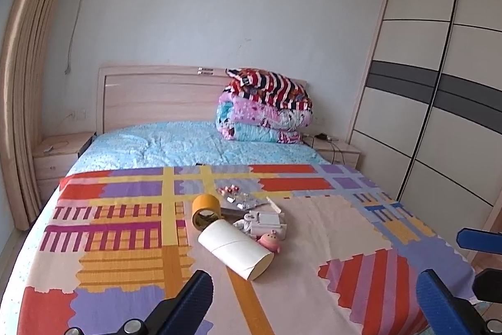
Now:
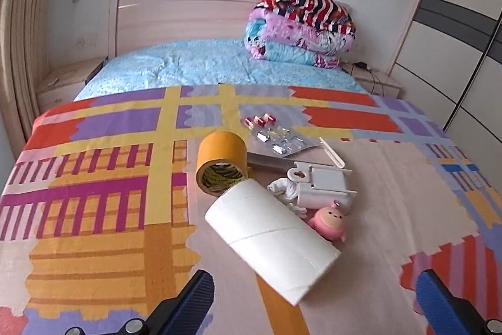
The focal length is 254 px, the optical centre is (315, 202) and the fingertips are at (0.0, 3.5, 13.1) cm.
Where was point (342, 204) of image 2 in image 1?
[277, 232]
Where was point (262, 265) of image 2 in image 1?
[229, 260]
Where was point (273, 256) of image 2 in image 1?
[235, 254]
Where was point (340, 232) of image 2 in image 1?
[275, 246]
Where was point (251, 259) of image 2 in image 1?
[223, 257]
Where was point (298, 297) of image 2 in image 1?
[249, 274]
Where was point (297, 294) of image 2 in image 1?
[247, 272]
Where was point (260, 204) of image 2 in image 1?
[228, 231]
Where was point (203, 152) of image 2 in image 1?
[194, 207]
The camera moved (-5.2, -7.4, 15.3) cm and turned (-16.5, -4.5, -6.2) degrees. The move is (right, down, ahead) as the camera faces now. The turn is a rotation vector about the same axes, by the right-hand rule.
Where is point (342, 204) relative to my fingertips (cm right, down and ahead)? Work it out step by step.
Same point in image 1: (277, 232)
Lens distortion: small
Without the rotation = (277, 232) rotated by (16.5, 4.5, 6.2) degrees = (298, 155)
Parallax in y = 155 - 204 = -49 px
Pixels from centre = 155 - 202 = -47 px
Depth = (focal length × move down - pixels from centre × move ahead) / parallax = (254 × (-7.4) - (-47) × 15.3) / (-49) = (-1879.6 - (-719.1)) / (-49) = -1160.5 / (-49) = 23.7 cm
Right of the camera = (x - centre x) × depth / focal length = (342 - 315) × 23.7 / 254 = 2.5 cm
Down from the camera = (y - centre y) × depth / focal length = (204 - 202) × 23.7 / 254 = 0.2 cm
From the fingertips = (right, down, depth) - fingertips = (2.5, 0.2, 23.7) - (0.0, 3.5, 13.1) = (2.5, -3.3, 10.6) cm
Is that point where the fingertips would close? no
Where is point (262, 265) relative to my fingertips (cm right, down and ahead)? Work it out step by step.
Same point in image 1: (229, 260)
Lens distortion: small
Without the rotation = (229, 260) rotated by (16.5, 4.5, 6.2) degrees = (251, 177)
Parallax in y = 177 - 265 = -88 px
Pixels from centre = 177 - 202 = -25 px
Depth = (focal length × move down - pixels from centre × move ahead) / parallax = (254 × (-7.4) - (-25) × 15.3) / (-88) = (-1879.6 - (-382.5)) / (-88) = -1497.1 / (-88) = 17.0 cm
Right of the camera ≈ -3.7 cm
Down from the camera ≈ 4.4 cm
From the fingertips = (right, down, depth) - fingertips = (-3.7, 4.4, 17.0) - (0.0, 3.5, 13.1) = (-3.7, 0.9, 3.9) cm
Is that point where the fingertips would close? no
